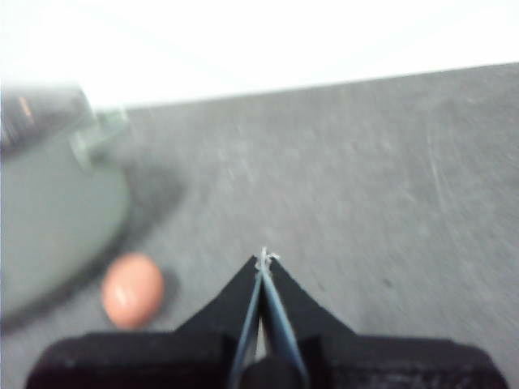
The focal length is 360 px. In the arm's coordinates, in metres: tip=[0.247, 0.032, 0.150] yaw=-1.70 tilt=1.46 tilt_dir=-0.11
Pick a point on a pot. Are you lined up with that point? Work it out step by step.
Pot: at (49, 203)
Where the gripper would land if it went straight down: below the image
Error right in the image ≈ -0.174 m
Error up in the image ≈ 0.143 m
Image right, in the arm's axes = (cos(yaw), sin(yaw)) = (cos(-1.70), sin(-1.70)) = (-0.129, -0.992)
Image up, in the arm's axes = (-sin(yaw), cos(yaw)) = (0.992, -0.129)
Move = error right · image right + error up · image up = -0.174 · (-0.129, -0.992) + 0.143 · (0.992, -0.129) = (0.164, 0.154) m
Goal = tip + move = (0.247, 0.032) + (0.164, 0.154) = (0.411, 0.186) m
Distance to move = √(0.164² + 0.154²) = 0.225 m
Lined up (within 0.02 m)? 0.225 ≥ 0.02, so no
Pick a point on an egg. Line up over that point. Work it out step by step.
Egg: at (132, 290)
Where the gripper would land if it went straight down: below the image
Error right in the image ≈ -0.115 m
Error up in the image ≈ 0.104 m
Image right, in the arm's axes = (cos(yaw), sin(yaw)) = (cos(-1.70), sin(-1.70)) = (-0.129, -0.992)
Image up, in the arm's axes = (-sin(yaw), cos(yaw)) = (0.992, -0.129)
Move = error right · image right + error up · image up = -0.115 · (-0.129, -0.992) + 0.104 · (0.992, -0.129) = (0.118, 0.101) m
Goal = tip + move = (0.247, 0.032) + (0.118, 0.101) = (0.365, 0.133) m
Distance to move = √(0.118² + 0.101²) = 0.155 m
Lined up before the move (within 0.02 m)? 0.155 ≥ 0.02, so no
